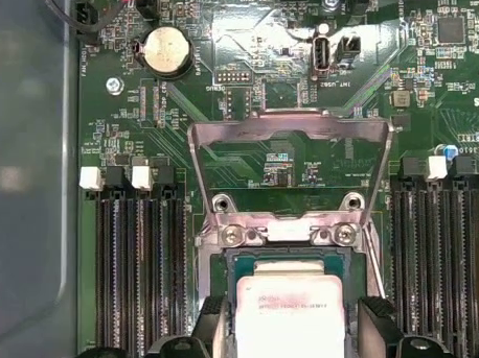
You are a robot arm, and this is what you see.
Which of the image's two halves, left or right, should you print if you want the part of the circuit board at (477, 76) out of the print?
Left
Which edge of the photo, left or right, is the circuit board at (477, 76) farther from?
Left
